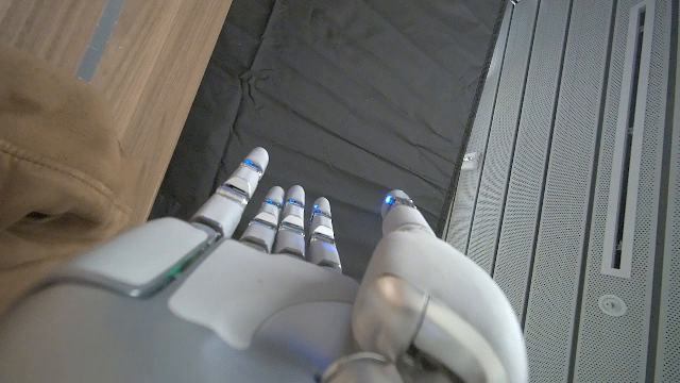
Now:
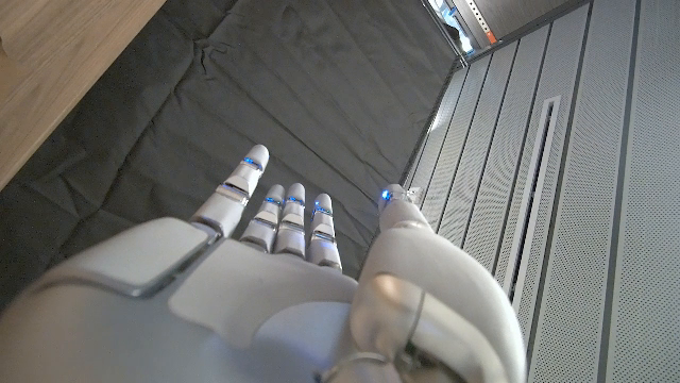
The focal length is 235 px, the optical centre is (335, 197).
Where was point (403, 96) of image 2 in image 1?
[447, 61]
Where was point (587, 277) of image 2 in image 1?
out of view
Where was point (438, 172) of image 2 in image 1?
[496, 129]
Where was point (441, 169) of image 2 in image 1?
[500, 125]
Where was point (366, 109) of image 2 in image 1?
[409, 88]
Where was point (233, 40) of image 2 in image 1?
[271, 64]
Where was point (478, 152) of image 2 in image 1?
[544, 96]
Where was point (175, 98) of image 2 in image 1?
[235, 135]
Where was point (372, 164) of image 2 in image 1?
[425, 145]
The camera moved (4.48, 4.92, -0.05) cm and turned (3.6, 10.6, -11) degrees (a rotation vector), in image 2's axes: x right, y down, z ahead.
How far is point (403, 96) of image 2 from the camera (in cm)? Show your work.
Same point in image 1: (447, 61)
Lens distortion: small, but non-square pixels can throw off triangulation
Estimated depth ≈ 100.4 cm
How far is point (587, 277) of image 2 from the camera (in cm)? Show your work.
Same point in image 1: out of view, so can't triangulate
Estimated depth ≈ 98.3 cm
